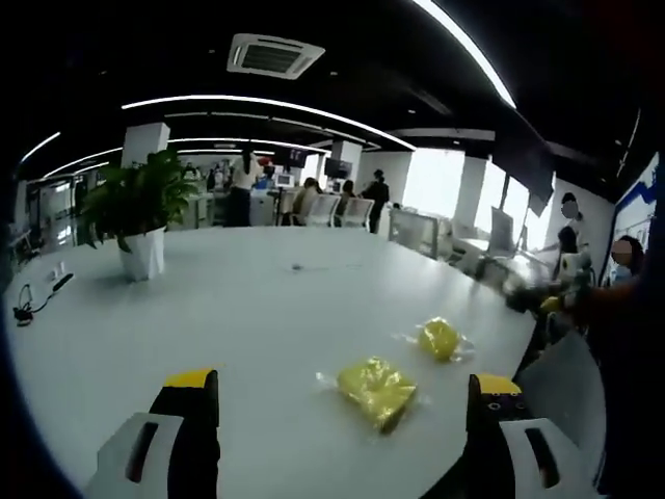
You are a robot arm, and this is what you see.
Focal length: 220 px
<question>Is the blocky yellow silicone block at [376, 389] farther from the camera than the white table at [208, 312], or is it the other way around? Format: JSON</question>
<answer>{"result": "white table"}</answer>
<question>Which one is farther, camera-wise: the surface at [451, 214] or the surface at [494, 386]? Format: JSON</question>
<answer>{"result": "surface at [451, 214]"}</answer>
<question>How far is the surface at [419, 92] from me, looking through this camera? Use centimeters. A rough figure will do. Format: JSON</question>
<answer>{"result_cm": 217}</answer>
